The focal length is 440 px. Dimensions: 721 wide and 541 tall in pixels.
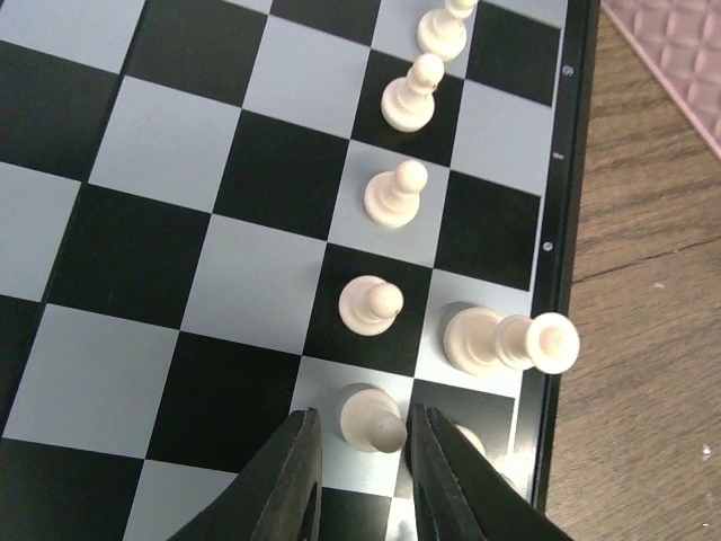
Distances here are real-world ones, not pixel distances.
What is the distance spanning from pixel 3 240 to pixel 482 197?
5.04 inches

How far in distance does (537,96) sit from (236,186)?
10.2cm

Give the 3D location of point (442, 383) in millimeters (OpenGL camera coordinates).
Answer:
(22, -31, -123)

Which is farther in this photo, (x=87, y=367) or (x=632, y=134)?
(x=632, y=134)

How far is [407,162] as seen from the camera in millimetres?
106

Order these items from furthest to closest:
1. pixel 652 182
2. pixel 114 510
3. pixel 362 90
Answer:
pixel 652 182 > pixel 362 90 > pixel 114 510

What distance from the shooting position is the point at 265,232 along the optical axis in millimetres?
119

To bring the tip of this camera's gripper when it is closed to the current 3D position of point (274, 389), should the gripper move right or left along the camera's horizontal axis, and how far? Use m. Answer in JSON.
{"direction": "left", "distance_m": 0.024}

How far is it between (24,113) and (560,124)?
0.511ft

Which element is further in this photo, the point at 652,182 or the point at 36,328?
the point at 652,182

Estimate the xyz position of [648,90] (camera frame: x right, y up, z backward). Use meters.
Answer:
(0.115, 0.075, -0.177)

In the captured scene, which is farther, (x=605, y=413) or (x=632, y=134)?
(x=632, y=134)

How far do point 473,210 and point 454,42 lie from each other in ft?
0.172

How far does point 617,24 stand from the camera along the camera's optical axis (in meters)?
0.177

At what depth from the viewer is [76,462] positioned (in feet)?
0.336

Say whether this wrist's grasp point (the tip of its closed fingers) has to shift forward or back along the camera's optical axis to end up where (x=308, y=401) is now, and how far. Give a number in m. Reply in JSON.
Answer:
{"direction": "forward", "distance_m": 0.020}

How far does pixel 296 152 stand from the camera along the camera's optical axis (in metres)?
0.125

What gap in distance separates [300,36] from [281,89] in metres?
0.019

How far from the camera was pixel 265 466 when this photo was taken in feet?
0.218

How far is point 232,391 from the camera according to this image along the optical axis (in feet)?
0.366

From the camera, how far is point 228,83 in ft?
0.405

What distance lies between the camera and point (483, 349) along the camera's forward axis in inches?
4.48

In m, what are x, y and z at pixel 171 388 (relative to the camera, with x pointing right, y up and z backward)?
(-0.048, -0.028, -0.109)

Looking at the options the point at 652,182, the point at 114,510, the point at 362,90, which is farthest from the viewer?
the point at 652,182

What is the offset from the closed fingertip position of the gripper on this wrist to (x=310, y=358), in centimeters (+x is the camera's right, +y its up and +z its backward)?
(-1.5, 1.2, -2.2)

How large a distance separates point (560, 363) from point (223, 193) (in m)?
0.092

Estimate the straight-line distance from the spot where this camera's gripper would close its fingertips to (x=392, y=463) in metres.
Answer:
0.028
